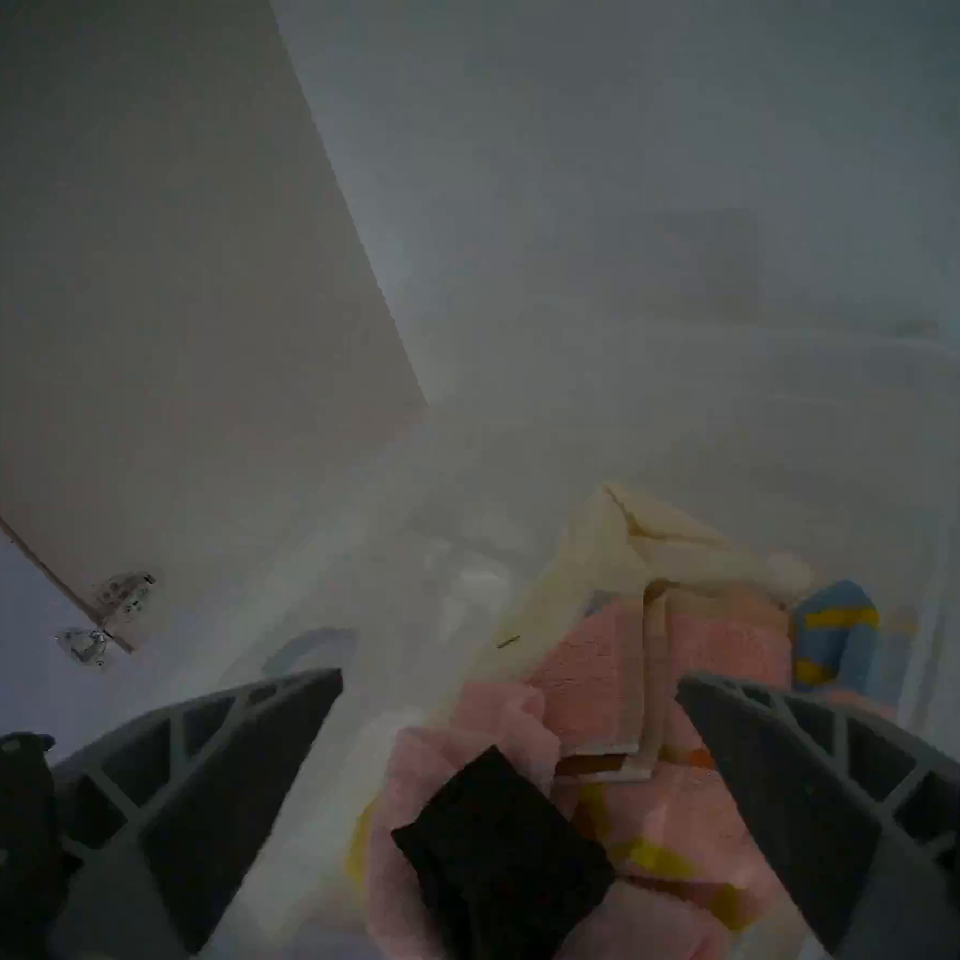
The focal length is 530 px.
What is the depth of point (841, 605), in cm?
31.1
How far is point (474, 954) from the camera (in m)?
0.21
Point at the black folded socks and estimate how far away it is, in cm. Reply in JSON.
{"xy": [500, 862], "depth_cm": 22.5}
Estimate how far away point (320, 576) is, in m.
0.59
